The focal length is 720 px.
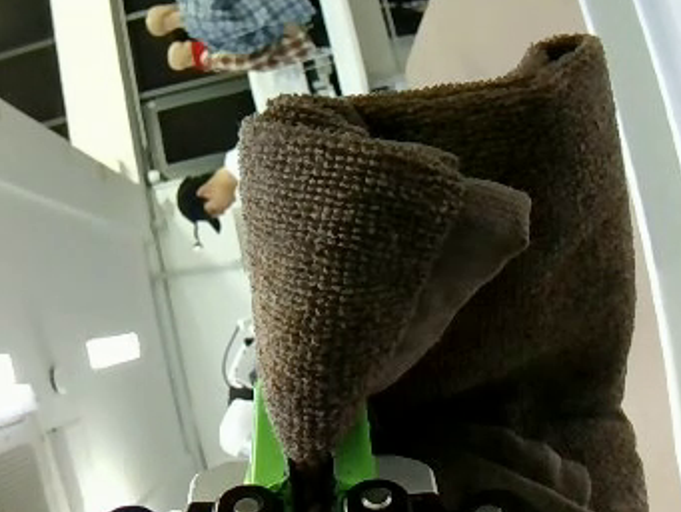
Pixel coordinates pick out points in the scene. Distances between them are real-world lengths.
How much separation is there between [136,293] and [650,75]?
5.296 metres

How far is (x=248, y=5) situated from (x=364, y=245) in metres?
3.704

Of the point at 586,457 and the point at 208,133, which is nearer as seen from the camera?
the point at 586,457

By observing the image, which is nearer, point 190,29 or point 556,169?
point 556,169

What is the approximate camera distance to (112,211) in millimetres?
5220

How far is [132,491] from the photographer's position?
14.004 ft

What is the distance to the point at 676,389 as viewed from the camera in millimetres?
360

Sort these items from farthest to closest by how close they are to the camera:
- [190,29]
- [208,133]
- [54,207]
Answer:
[208,133], [54,207], [190,29]

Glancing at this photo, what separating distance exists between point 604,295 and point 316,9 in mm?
3720

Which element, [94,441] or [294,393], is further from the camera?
[94,441]

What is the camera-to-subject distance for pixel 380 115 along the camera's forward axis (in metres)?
0.124

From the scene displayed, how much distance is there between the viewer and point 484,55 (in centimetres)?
68.4

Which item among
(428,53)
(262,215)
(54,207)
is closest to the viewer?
(262,215)

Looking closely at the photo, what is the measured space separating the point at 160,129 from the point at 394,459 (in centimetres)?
576.5

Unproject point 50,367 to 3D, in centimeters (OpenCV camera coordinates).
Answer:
(-150.2, 59.9, 358.2)

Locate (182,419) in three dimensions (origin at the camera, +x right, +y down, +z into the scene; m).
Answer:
(-1.212, 1.281, 5.504)

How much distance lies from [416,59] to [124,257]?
4576mm

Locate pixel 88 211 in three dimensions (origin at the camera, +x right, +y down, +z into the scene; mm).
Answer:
(-1708, -293, 4748)

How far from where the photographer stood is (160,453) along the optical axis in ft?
16.208

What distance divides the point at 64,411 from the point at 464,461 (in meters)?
3.855

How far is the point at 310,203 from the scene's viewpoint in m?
0.110

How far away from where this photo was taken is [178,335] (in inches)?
217.28

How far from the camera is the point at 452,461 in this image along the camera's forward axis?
0.451ft
